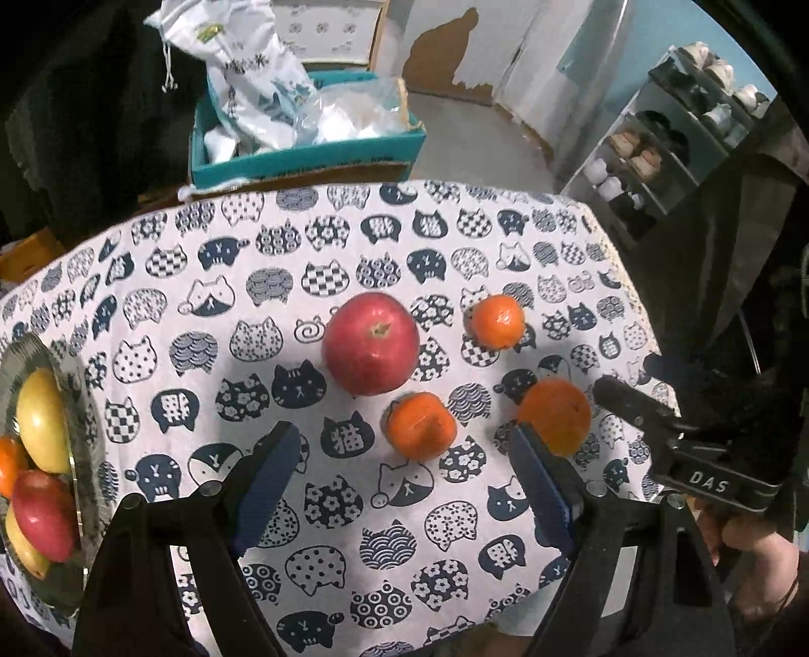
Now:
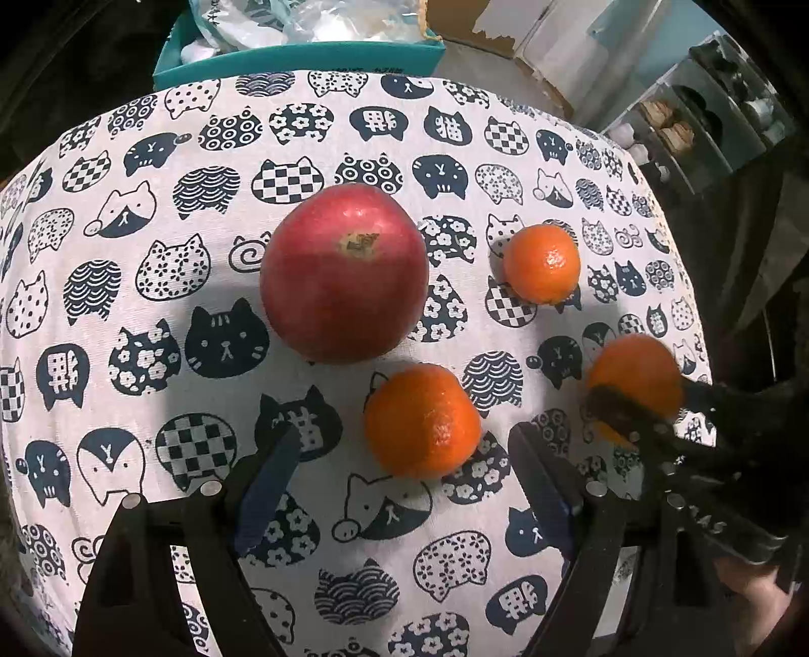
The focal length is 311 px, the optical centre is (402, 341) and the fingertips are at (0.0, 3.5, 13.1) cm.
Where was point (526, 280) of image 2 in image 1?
[486, 335]
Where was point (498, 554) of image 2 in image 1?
[483, 518]
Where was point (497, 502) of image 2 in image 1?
[478, 481]
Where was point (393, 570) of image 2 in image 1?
[411, 528]
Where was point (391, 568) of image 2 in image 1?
[410, 526]
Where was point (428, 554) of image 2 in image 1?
[433, 516]
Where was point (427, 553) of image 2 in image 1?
[433, 515]
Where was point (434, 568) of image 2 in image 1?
[438, 526]
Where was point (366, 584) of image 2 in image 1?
[394, 537]
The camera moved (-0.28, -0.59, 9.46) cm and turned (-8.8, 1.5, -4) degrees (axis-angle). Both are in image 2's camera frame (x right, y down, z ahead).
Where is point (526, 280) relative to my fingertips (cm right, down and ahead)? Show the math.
In image 1: (486, 335)
Lens distortion: too large to triangulate
Depth ≈ 15.9 cm
Right of the camera ≈ 6.8 cm
Down from the camera ≈ -3.3 cm
Offset = (right, down, depth) - fingertips = (6.8, -3.3, 15.9) - (0.0, 3.5, 13.1) = (6.8, -6.8, 2.8) cm
If I closed now, would that point be between the fingertips? no
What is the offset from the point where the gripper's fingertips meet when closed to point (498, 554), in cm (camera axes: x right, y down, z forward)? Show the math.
In image 1: (483, 518)
Lens distortion: too large to triangulate
Depth ≈ 13.0 cm
Right of the camera ≈ 5.1 cm
Down from the camera ≈ 11.2 cm
Offset = (right, down, depth) - fingertips = (5.1, 11.2, 13.0) - (0.0, 3.5, 13.1) = (5.1, 7.7, -0.1) cm
If I closed now, would that point be between the fingertips? no
